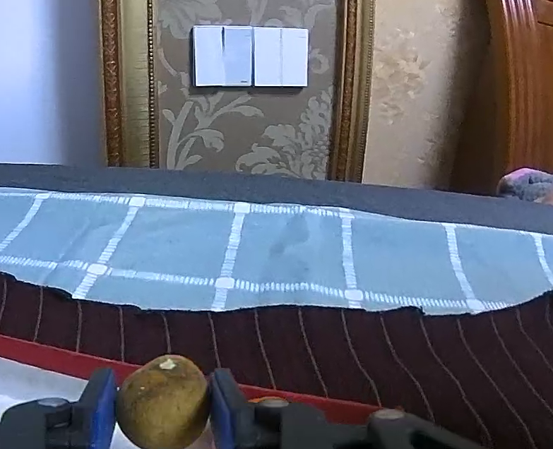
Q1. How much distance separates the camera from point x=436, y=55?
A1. Looking through the camera, point x=436, y=55 is about 89.6 cm away.

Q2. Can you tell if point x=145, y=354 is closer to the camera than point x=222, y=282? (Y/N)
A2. Y

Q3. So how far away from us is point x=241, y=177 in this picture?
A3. The distance from the camera to point x=241, y=177 is 52.2 cm.

